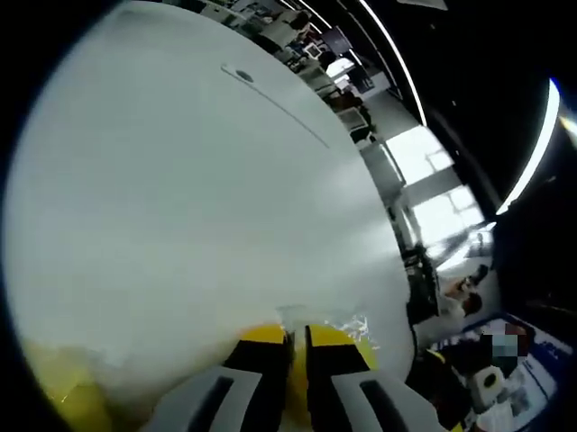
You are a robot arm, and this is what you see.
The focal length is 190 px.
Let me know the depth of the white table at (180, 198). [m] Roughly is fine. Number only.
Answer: 0.10
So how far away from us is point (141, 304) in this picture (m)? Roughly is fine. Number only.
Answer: 0.06
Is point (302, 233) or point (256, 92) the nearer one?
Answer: point (302, 233)
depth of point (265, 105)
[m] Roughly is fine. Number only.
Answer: 0.25
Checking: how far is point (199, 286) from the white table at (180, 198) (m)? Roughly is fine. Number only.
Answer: 0.06
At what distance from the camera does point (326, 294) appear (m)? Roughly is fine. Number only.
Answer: 0.18
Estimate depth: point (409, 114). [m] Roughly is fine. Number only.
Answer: 4.07
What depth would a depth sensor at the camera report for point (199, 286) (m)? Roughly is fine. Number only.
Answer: 0.09
